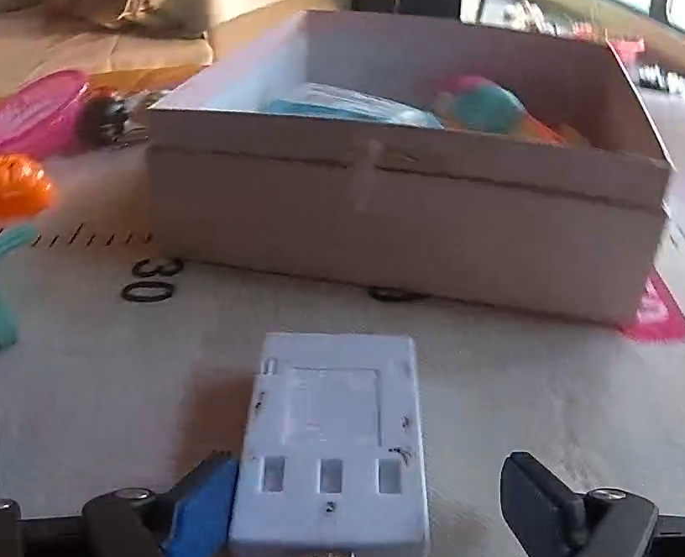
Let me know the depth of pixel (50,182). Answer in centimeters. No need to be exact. 30
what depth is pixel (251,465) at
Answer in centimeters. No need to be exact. 13
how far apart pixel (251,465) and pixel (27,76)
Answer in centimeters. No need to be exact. 96
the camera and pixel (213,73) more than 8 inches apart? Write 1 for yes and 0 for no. 1
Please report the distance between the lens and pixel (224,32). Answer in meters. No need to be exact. 0.90
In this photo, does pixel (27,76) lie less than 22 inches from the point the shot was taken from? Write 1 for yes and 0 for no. 0
